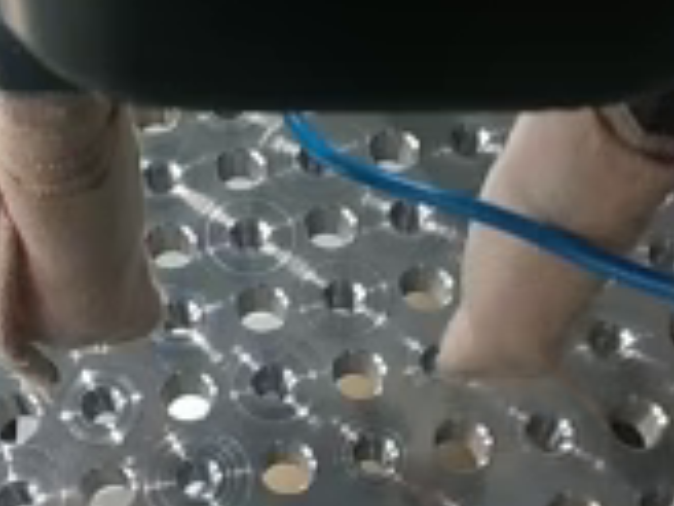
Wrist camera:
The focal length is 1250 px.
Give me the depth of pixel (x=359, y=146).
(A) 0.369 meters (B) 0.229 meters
B
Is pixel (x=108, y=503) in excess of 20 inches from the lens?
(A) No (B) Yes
A
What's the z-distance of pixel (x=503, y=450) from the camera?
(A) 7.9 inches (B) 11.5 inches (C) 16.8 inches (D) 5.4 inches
A
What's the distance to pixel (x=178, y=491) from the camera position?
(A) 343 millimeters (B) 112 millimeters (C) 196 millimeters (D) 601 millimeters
C
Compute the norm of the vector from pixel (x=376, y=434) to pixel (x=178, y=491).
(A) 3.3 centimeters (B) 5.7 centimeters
A
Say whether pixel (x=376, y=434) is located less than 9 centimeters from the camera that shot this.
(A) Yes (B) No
B
